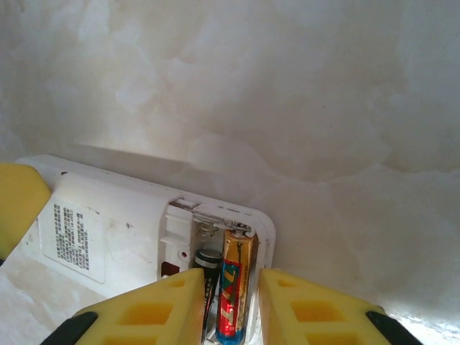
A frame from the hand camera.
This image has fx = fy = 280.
**Rotate the picture so its right edge becomes the top. Is the remote seen at [115, 208] now below or above the battery seen at [237, 248]?
a. below
b. above**
a

**After rotating the image 180 degrees, is the battery seen at [237, 248] on the left or right of the remote seen at [115, 208]?
a. right
b. left**
b

